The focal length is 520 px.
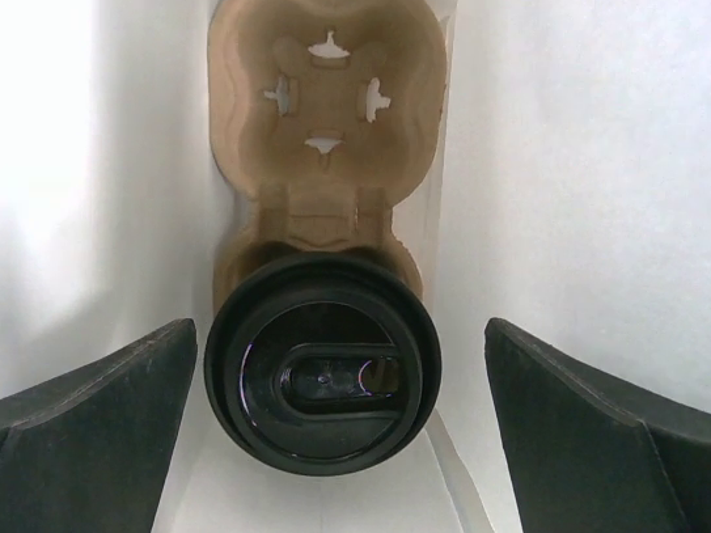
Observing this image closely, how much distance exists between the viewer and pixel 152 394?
0.12m

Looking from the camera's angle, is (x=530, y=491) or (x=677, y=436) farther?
(x=530, y=491)

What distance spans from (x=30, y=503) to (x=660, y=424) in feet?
0.30

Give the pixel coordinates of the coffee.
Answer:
[320, 371]

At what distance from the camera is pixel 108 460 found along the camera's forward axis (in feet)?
0.31

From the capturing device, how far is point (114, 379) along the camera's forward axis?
3.81 inches

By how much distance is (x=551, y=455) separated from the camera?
0.335ft

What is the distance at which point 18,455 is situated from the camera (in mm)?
68

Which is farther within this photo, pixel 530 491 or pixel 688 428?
pixel 530 491

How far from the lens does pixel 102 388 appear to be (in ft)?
0.30

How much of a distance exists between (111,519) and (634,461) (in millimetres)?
91

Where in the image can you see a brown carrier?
[331,64]

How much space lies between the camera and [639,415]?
0.261 feet

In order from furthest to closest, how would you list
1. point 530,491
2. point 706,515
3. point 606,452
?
point 530,491, point 606,452, point 706,515

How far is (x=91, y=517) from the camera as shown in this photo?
8.8 centimetres

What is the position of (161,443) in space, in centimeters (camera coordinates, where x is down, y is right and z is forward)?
(4.2, -4.6, 12.1)

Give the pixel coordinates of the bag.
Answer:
(579, 208)

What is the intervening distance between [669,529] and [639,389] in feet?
0.10

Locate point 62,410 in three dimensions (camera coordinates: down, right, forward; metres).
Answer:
(0.023, -0.047, 0.080)
